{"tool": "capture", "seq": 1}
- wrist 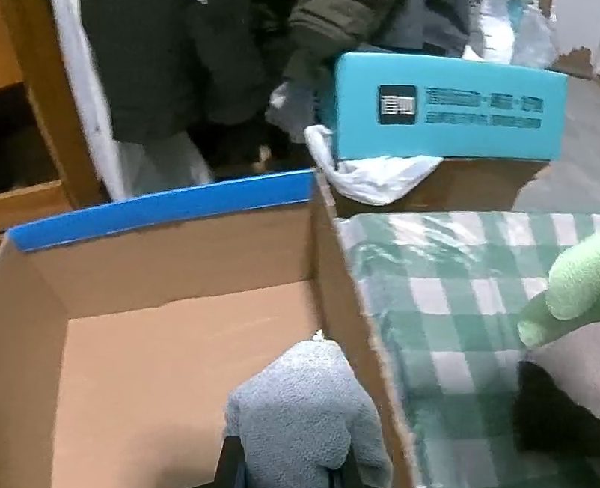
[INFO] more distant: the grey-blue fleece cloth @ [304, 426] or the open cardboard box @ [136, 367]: the open cardboard box
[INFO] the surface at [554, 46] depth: 0.601 meters
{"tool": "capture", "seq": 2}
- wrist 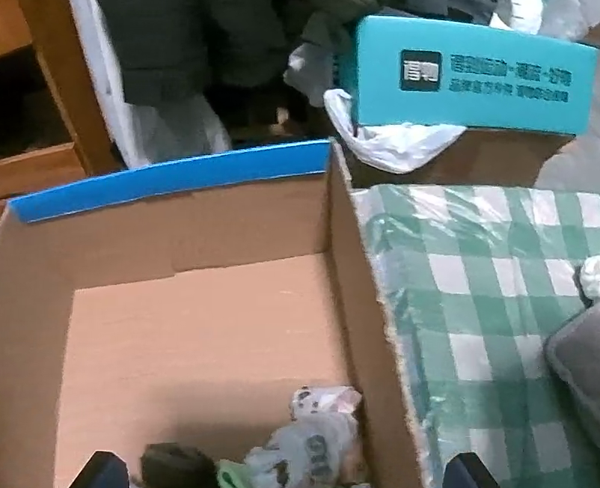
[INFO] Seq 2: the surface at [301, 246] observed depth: 0.348 meters
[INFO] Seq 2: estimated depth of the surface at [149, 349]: 0.315 meters
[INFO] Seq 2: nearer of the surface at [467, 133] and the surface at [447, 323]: the surface at [447, 323]
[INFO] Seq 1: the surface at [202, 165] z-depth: 0.854 meters
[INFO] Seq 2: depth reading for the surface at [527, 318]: 0.322 meters
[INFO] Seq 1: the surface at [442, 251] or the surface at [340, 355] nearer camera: the surface at [340, 355]
